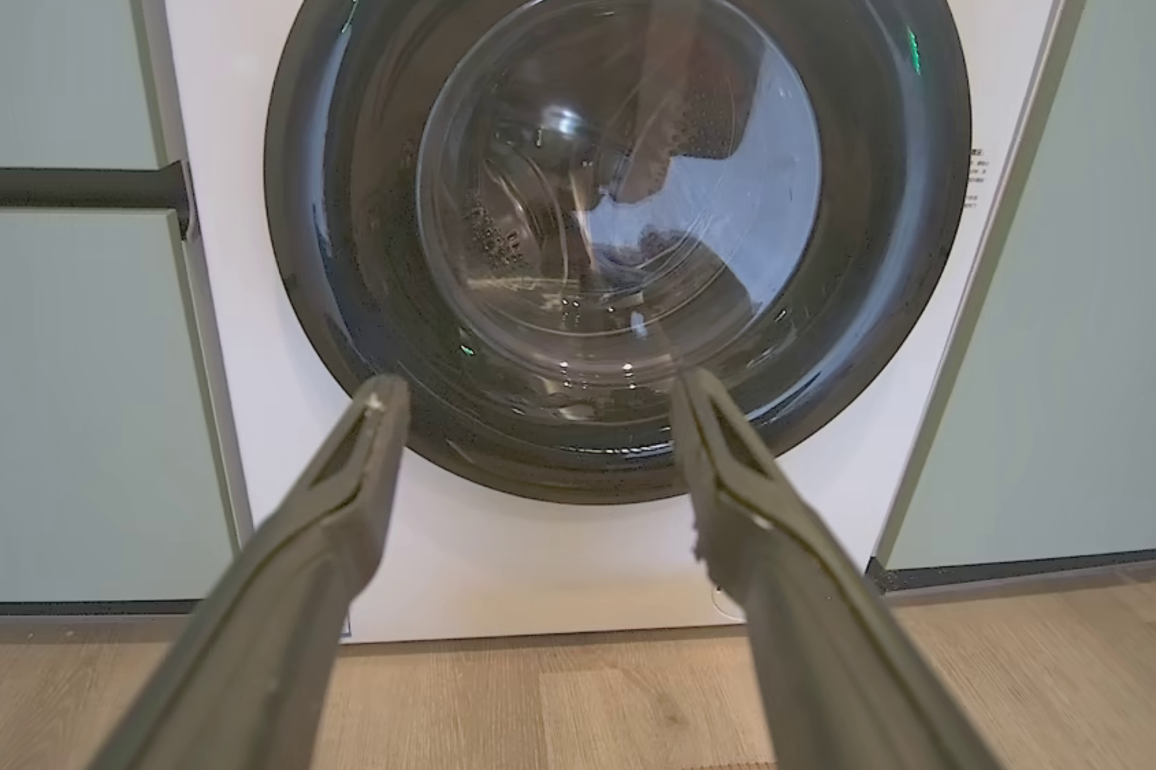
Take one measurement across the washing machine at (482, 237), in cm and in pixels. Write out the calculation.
Actual span ≈ 60.3 cm
Endpoints: (201, 237), (982, 237)
Apparent span = 982 - 201 = 781 px
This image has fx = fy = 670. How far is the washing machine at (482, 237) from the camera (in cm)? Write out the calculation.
Distance from the camera = focal length × actual span / apparent span = 670 × 60.3 / 781 = 51.7 cm
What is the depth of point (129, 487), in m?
0.56
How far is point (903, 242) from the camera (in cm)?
50.0
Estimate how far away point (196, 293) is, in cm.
49.5
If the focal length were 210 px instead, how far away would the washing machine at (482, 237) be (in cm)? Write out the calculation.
Distance from the camera = focal length × actual span / apparent span = 210 × 60.3 / 781 = 16.2 cm
